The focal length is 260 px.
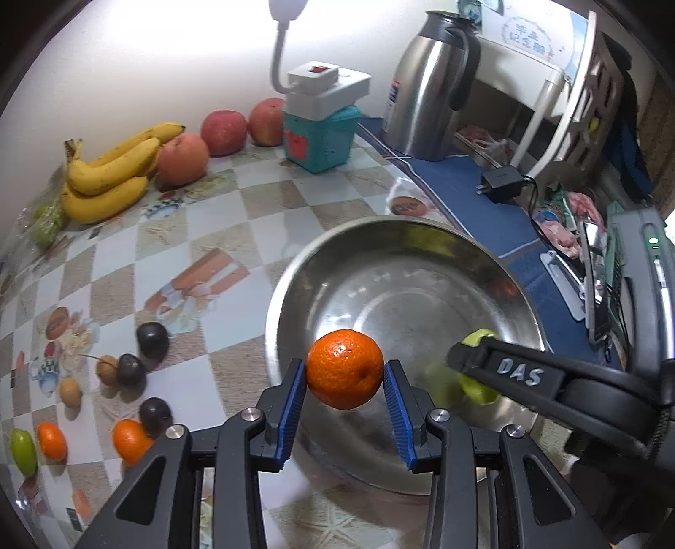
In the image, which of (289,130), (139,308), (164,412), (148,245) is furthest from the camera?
(289,130)

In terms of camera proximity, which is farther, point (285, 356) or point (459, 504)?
point (285, 356)

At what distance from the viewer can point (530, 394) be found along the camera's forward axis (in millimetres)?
63

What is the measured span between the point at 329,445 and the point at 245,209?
0.775 feet

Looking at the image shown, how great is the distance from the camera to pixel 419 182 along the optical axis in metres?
0.326

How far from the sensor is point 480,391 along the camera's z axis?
0.148m

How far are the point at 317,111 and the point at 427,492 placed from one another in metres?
0.330

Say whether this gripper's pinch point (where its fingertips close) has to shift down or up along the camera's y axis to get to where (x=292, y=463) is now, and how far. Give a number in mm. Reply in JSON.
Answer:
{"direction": "down", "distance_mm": 76}

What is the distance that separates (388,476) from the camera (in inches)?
5.26

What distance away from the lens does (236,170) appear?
0.292 metres

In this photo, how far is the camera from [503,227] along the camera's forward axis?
307 millimetres

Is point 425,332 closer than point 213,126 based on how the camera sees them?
Yes

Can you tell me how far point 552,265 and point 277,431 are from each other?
0.401m

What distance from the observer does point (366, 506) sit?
0.133 m

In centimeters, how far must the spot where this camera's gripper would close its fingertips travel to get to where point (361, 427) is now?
6.5

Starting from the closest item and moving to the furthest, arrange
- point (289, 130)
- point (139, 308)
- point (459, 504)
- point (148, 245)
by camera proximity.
point (459, 504)
point (139, 308)
point (148, 245)
point (289, 130)

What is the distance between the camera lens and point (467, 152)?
0.465 m

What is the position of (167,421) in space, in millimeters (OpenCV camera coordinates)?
(-120, 86, 134)

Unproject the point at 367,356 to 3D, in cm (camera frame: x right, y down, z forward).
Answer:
(1.1, 2.6, 11.1)

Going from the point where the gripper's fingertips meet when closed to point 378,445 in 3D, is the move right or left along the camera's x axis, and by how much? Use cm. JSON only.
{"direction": "right", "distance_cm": 2.6}

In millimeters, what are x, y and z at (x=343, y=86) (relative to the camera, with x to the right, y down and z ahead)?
(2, -228, 213)

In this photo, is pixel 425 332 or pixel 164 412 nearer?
pixel 164 412

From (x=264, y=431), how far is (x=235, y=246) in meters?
0.195

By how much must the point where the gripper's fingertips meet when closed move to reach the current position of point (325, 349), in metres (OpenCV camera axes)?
(-0.007, -0.012, -0.019)

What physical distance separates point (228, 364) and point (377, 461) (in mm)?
125

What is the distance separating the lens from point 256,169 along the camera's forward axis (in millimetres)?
296

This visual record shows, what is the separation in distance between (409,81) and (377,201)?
22.0 cm
